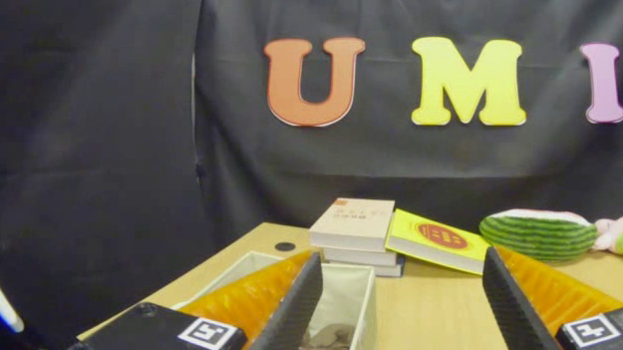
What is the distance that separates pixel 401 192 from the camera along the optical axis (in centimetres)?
90.2

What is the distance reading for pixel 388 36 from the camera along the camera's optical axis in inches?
32.98

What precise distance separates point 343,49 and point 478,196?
2.073 ft

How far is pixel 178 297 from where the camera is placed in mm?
564

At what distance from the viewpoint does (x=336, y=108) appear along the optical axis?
0.921 meters

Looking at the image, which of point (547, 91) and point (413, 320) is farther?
point (547, 91)

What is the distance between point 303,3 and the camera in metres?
0.900

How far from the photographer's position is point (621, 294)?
36.5cm

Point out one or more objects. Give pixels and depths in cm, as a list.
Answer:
- watermelon-striped plush (537, 233): 57.8 cm
- yellow book (440, 240): 64.7 cm
- brownish shoe (326, 347): 37.4 cm

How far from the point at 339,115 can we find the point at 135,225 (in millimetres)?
771

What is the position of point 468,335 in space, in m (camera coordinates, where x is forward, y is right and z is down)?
(0.413, 0.218, 0.302)

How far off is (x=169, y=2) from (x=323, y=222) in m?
0.940

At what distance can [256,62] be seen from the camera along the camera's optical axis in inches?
38.73

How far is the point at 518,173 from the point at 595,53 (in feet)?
1.651

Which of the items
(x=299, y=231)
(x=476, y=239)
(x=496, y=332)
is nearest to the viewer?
(x=496, y=332)

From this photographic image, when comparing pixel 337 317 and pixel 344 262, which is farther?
pixel 344 262

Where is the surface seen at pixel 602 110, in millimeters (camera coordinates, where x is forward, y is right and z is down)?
(661, 843, -195)

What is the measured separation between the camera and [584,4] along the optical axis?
598 millimetres
